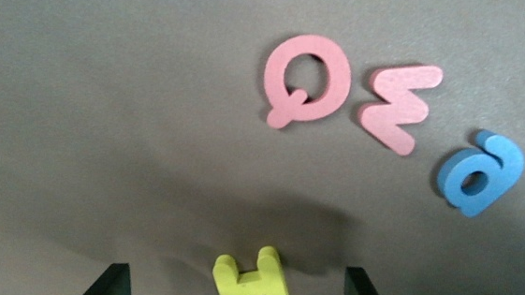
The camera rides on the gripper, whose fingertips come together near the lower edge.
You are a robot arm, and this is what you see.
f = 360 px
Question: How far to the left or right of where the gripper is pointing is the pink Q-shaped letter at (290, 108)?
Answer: Approximately 2.2 centimetres right.

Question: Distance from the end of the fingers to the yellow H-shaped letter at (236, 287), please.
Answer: Around 0.3 centimetres, I'd say.

